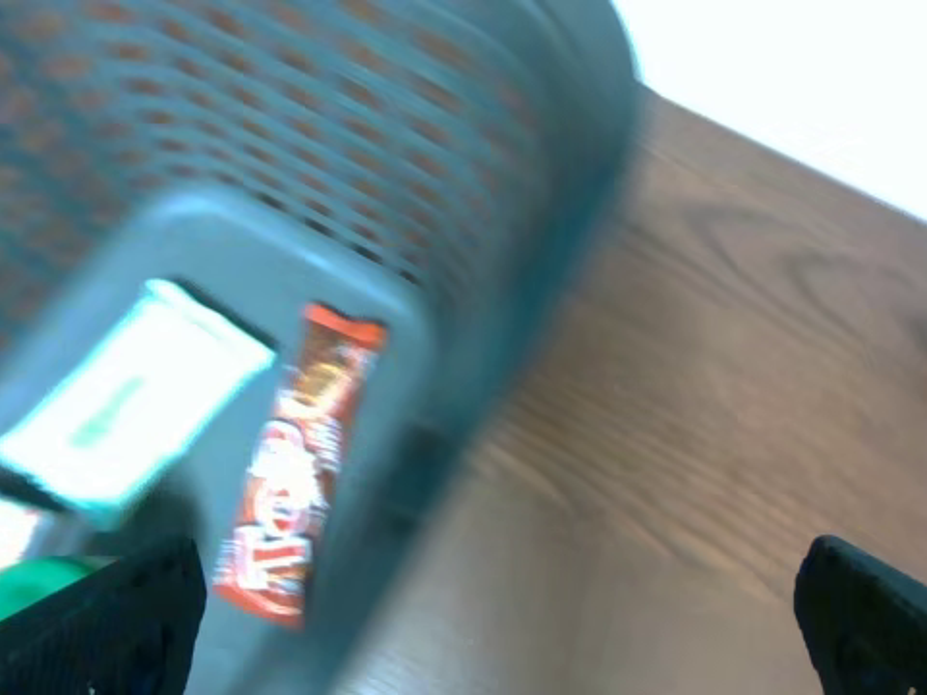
- If I put my fingers on the right side of the green lid, from the camera's view, are they between the green lid and the red snack pack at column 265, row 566?
- Yes.
- In the picture, if the green lid slid a little to the left, would the sideways gap between the green lid and the red snack pack widen?
- Yes.
